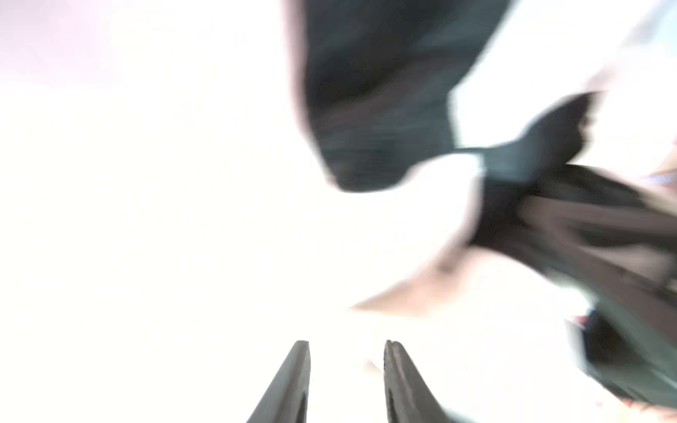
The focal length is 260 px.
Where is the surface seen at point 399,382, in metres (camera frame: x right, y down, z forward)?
(0.017, 0.045, 0.072)

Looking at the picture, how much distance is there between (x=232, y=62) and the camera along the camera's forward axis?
0.274 feet

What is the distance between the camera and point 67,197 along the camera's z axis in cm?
8.4

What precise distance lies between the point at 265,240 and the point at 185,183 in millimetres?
43

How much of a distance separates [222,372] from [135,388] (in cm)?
4.2

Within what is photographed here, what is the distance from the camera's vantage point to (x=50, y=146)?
76 millimetres

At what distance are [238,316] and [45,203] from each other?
9.1 centimetres

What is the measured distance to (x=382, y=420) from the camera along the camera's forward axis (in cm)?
27.5

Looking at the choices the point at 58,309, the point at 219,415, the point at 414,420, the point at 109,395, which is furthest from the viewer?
the point at 219,415

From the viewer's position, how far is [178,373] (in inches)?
5.67

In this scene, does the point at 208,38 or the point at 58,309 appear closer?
the point at 208,38

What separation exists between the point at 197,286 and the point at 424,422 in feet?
0.350

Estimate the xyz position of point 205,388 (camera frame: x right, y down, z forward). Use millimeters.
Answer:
(-82, 102, 161)

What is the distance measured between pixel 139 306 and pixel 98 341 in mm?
21

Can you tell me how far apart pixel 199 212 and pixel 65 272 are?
0.047 metres

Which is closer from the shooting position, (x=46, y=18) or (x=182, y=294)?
(x=46, y=18)

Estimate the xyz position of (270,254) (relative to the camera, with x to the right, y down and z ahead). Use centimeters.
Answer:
(-3.4, 2.0, 13.3)

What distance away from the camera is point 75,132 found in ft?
0.251

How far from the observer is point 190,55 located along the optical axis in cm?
7.8

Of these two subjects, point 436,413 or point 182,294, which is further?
point 182,294

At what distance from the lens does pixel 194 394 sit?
0.159 metres

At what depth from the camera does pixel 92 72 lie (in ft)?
0.236

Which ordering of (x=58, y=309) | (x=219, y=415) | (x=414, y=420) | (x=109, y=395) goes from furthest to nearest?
1. (x=219, y=415)
2. (x=109, y=395)
3. (x=58, y=309)
4. (x=414, y=420)
